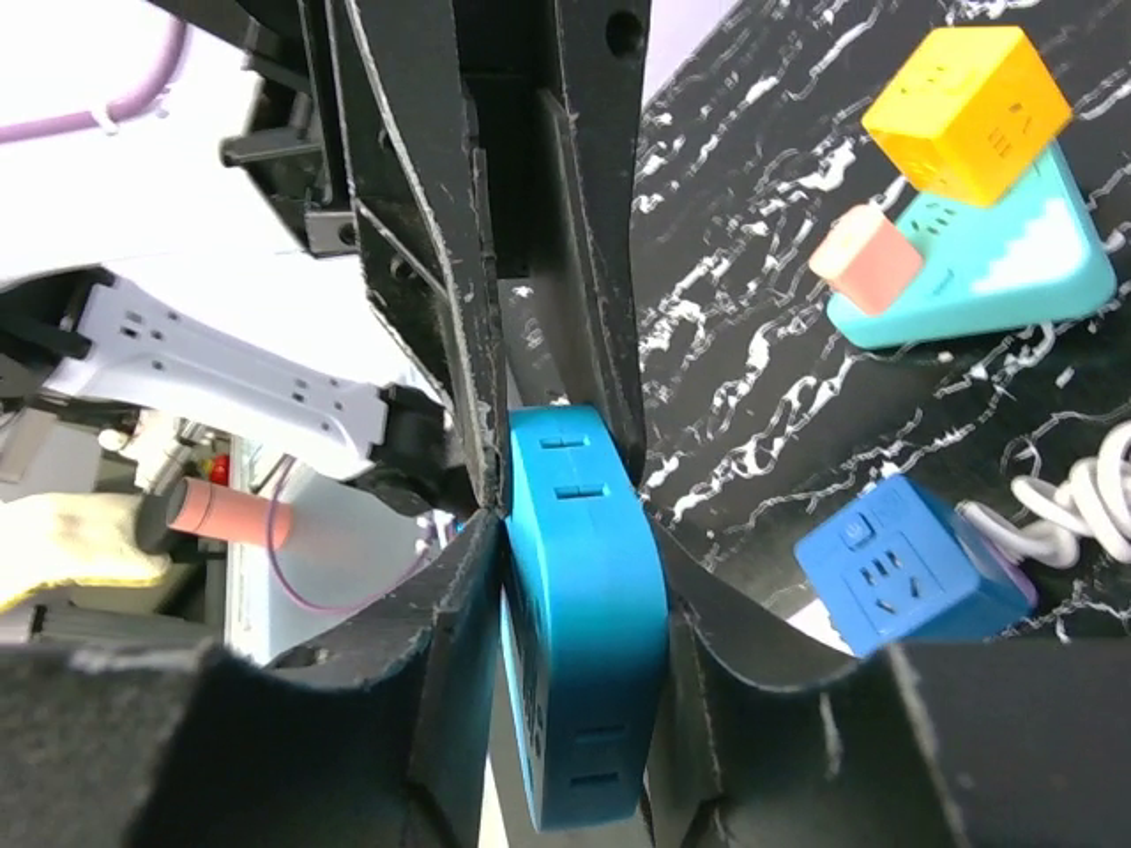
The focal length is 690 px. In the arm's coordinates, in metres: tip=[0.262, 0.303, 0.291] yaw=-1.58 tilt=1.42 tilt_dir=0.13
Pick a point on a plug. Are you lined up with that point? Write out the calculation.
Plug: pixel (902, 569)
Going straight down, the gripper lands at: (955, 675)
Gap right in the picture ~ 0.014 m, ignoring height (the point only appears left of the landing spot because of the viewpoint)
Gap up in the picture ~ 0.028 m
Picture right, in the arm's axes = (cos(yaw), sin(yaw)) = (cos(-1.58), sin(-1.58)) = (-0.009, -1.000)
Picture up, in the arm's axes = (-sin(yaw), cos(yaw)) = (1.000, -0.009)
Move = gap right * picture right + gap up * picture up = 0.014 * (-0.009, -1.000) + 0.028 * (1.000, -0.009) = (0.028, -0.014) m
Target = tip + move = (0.262, 0.303) + (0.028, -0.014) = (0.290, 0.289) m
Length of the move = sqrt(0.028**2 + (-0.014)**2) = 0.031 m
Lined up (within 0.02 m)? 0.031 >= 0.02, so no
